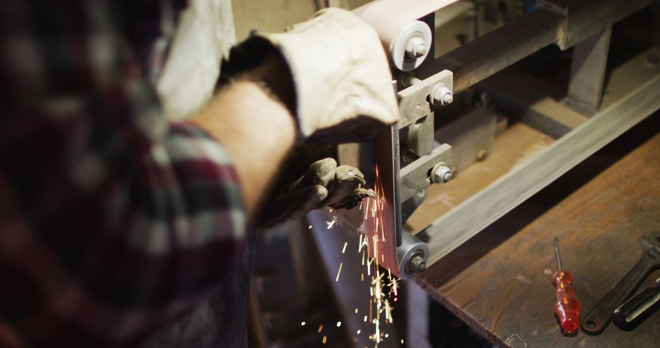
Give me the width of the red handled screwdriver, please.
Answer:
0.03 m
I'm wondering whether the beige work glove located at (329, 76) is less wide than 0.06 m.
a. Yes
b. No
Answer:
b.
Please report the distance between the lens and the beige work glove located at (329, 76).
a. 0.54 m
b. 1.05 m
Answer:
b.
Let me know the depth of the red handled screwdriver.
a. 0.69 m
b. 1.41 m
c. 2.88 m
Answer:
b.
